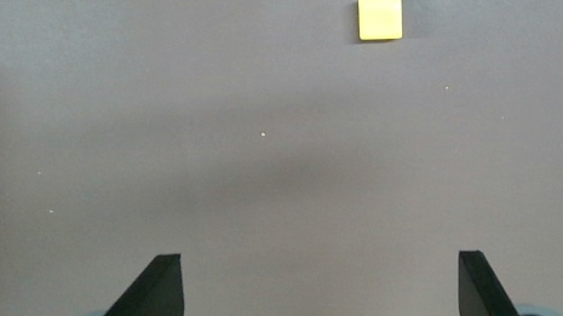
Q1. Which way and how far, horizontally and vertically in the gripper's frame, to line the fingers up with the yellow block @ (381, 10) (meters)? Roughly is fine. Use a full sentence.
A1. Aligning the claw with the yellow block @ (381, 10) in the end effector's frame takes 0.05 m right and 0.11 m up.

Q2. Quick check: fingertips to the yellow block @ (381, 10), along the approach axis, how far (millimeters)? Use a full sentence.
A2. The forward distance from the fingertips along the gripper's axis to the yellow block @ (381, 10) is 402 mm.

